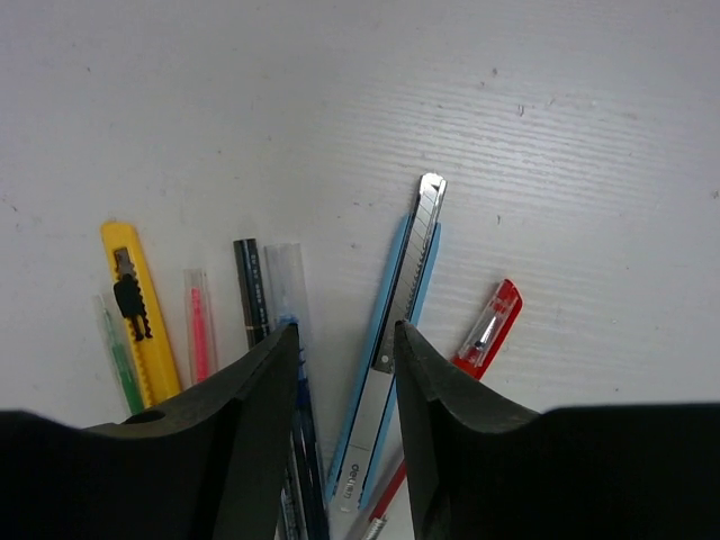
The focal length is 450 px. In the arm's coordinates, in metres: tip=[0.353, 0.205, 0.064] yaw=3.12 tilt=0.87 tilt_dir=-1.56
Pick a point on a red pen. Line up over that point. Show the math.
Red pen: at (474, 359)
Where the gripper would land: (353, 318)
Error right in the picture ≈ 0.049 m
Error up in the picture ≈ -0.016 m
Picture right, in the arm's axes = (cos(yaw), sin(yaw)) = (cos(3.12), sin(3.12)) = (-1.000, 0.022)
Picture up, in the arm's axes = (-sin(yaw), cos(yaw)) = (-0.022, -1.000)
Move = error right · picture right + error up · picture up = 0.049 · (-1.000, 0.022) + (-0.016) · (-0.022, -1.000) = (-0.049, 0.017) m
New position = tip + move = (0.353, 0.205) + (-0.049, 0.017) = (0.304, 0.222) m
Distance to move = √((-0.049)² + 0.017²) = 0.052 m
Already lined up (within 0.02 m)? 0.052 ≥ 0.02, so no
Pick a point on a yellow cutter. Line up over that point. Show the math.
Yellow cutter: at (133, 289)
Where the gripper would land: (353, 318)
Error right in the picture ≈ -0.089 m
Error up in the picture ≈ 0.014 m
Picture right, in the arm's axes = (cos(yaw), sin(yaw)) = (cos(3.12), sin(3.12)) = (-1.000, 0.022)
Picture up, in the arm's axes = (-sin(yaw), cos(yaw)) = (-0.022, -1.000)
Move = error right · picture right + error up · picture up = -0.089 · (-1.000, 0.022) + 0.014 · (-0.022, -1.000) = (0.089, -0.016) m
New position = tip + move = (0.353, 0.205) + (0.089, -0.016) = (0.442, 0.189) m
Distance to move = √(0.089² + (-0.016)²) = 0.090 m
Already lined up (within 0.02 m)? 0.090 ≥ 0.02, so no
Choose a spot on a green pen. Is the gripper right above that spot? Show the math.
Green pen: at (116, 349)
Where the gripper would land: (353, 318)
Error right in the picture ≈ -0.102 m
Error up in the picture ≈ -0.012 m
Picture right, in the arm's axes = (cos(yaw), sin(yaw)) = (cos(3.12), sin(3.12)) = (-1.000, 0.022)
Picture up, in the arm's axes = (-sin(yaw), cos(yaw)) = (-0.022, -1.000)
Move = error right · picture right + error up · picture up = -0.102 · (-1.000, 0.022) + (-0.012) · (-0.022, -1.000) = (0.102, 0.010) m
New position = tip + move = (0.353, 0.205) + (0.102, 0.010) = (0.455, 0.215) m
Distance to move = √(0.102² + 0.010²) = 0.102 m
Lined up (within 0.02 m)? 0.102 ≥ 0.02, so no
